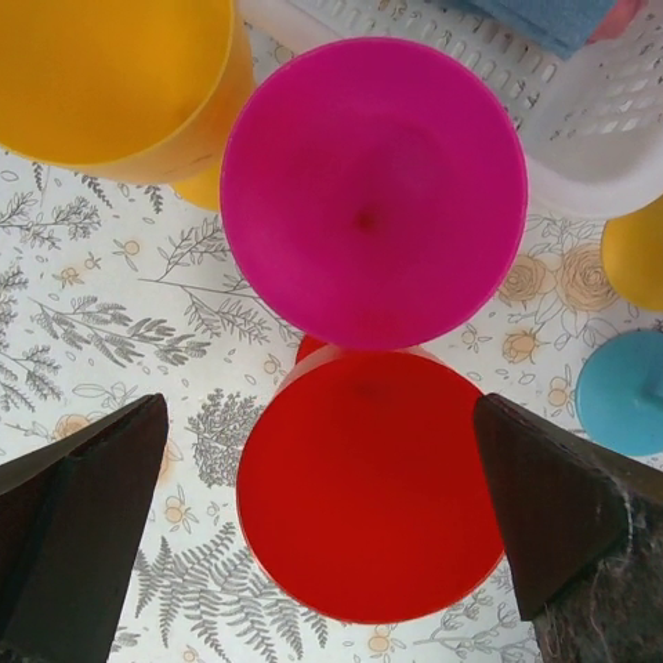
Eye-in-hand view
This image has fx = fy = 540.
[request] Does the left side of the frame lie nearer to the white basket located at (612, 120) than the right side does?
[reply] no
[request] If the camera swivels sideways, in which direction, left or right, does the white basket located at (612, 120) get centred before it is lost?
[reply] right
